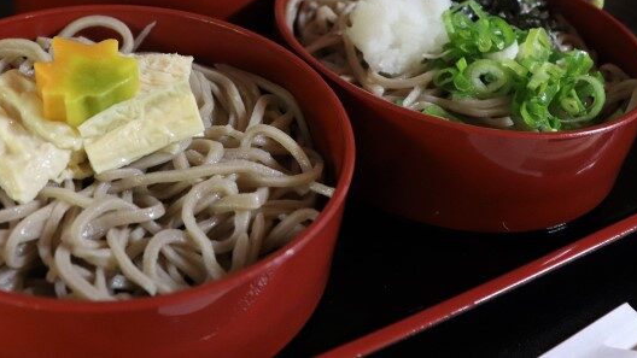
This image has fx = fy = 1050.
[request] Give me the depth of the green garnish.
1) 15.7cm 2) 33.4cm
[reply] 2
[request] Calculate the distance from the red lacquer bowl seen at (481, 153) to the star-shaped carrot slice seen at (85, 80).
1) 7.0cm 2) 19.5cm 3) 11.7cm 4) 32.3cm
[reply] 3
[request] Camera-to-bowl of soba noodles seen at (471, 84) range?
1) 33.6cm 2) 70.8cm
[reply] 1
